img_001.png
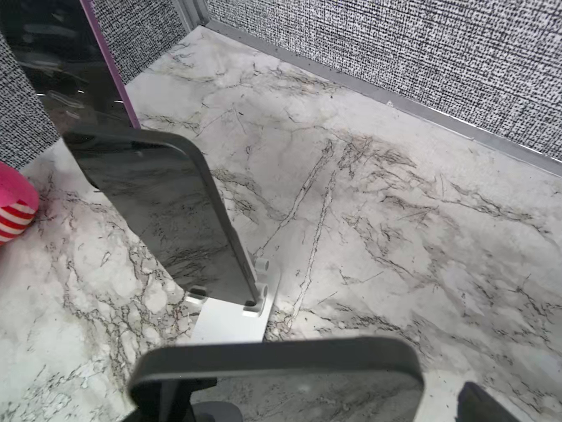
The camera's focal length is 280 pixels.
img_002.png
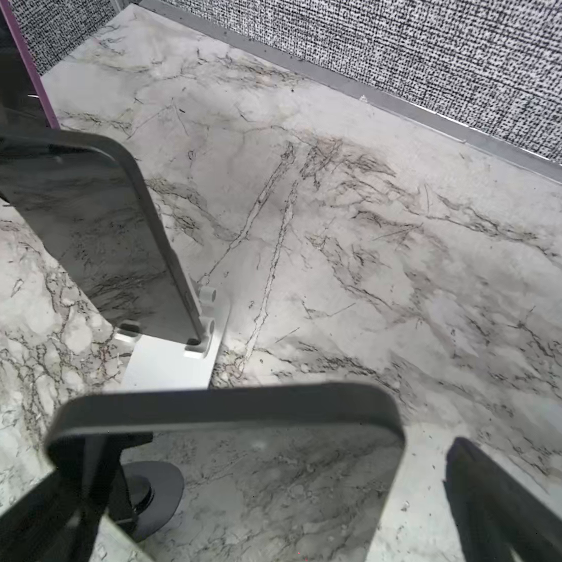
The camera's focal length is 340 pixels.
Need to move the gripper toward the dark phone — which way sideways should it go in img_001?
Left
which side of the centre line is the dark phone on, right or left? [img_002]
Left
